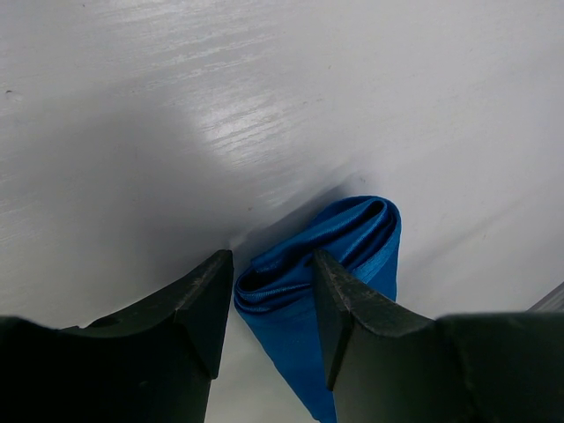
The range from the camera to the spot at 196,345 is 3.4 inches.
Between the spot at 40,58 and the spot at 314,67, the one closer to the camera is the spot at 40,58.
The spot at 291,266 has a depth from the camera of 6.0 inches.
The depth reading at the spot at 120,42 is 3.6 inches.
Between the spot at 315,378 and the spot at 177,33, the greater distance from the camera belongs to the spot at 315,378.
